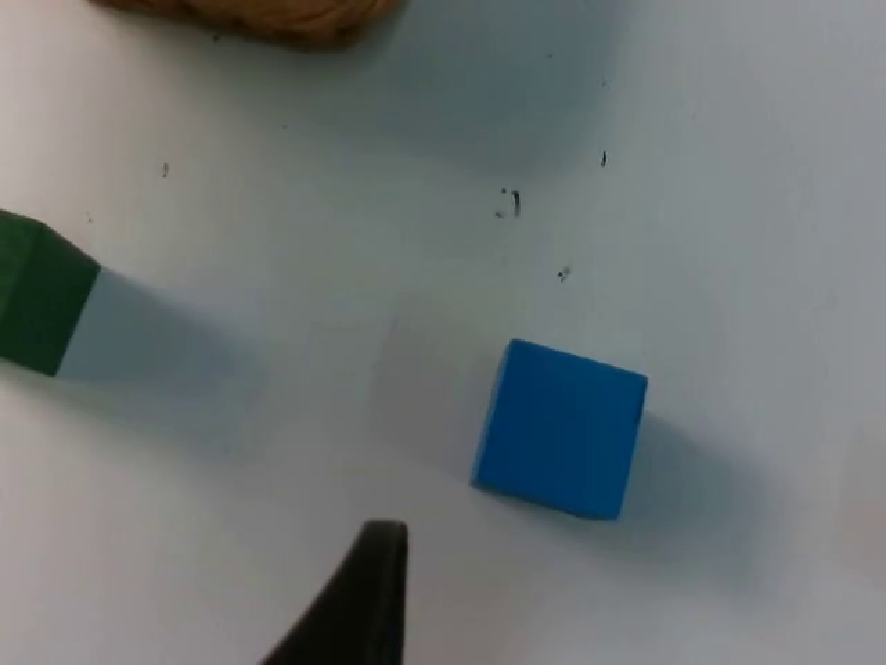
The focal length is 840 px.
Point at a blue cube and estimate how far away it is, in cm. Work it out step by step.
Location: (558, 444)
Edge pixels: (543, 504), (580, 358)
Size in pixels = sqrt((580 - 543)**2 + (504 - 358)**2) = 151 px
True size ~ 5.1 cm
Depth = focal length * true size / size in pixels = 840 * 5.1 / 151 = 28.4 cm
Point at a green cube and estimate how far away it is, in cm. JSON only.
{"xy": [47, 277], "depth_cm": 30.6}
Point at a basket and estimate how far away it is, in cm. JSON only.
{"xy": [306, 24], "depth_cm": 31.3}
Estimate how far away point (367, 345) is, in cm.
33.7
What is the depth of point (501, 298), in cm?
34.2
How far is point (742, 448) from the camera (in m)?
0.329
